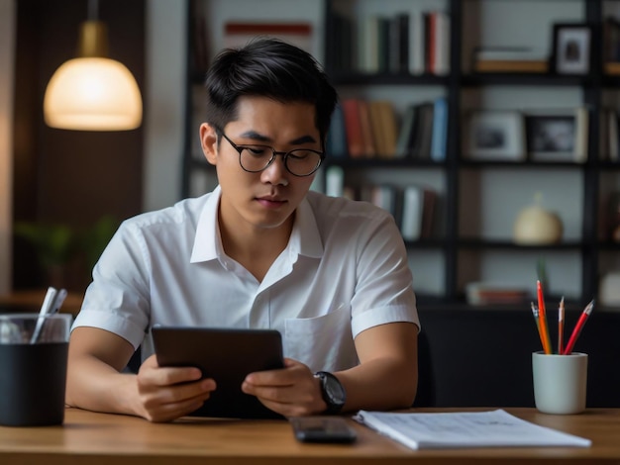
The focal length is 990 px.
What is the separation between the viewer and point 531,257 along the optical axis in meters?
5.09

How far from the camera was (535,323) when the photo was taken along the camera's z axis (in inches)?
83.7

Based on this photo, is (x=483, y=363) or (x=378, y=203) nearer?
(x=483, y=363)

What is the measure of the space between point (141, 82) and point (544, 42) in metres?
2.07

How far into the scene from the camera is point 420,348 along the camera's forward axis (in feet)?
6.48

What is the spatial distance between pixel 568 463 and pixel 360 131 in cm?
374

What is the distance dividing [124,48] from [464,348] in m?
3.33

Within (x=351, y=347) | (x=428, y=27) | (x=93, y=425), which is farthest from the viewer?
(x=428, y=27)

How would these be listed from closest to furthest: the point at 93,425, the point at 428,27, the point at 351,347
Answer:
the point at 93,425 → the point at 351,347 → the point at 428,27

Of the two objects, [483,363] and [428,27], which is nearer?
[483,363]

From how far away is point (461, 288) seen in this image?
16.6 ft

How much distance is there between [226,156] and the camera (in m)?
1.87

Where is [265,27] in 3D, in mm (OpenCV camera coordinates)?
(-222, -1037, 4969)

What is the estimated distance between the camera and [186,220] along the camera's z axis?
2.03 m

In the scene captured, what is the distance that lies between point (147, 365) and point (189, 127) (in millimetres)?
3475

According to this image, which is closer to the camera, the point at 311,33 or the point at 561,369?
the point at 561,369

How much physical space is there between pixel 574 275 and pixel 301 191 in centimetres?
354

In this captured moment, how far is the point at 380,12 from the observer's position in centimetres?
503

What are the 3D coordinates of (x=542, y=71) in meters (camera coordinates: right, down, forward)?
(1.14, -0.79, 4.86)

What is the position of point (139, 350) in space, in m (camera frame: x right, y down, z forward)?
(-0.34, 0.24, 1.97)

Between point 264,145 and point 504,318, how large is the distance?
70 centimetres

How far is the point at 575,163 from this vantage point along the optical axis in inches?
193

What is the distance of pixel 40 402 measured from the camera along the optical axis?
1.39 meters
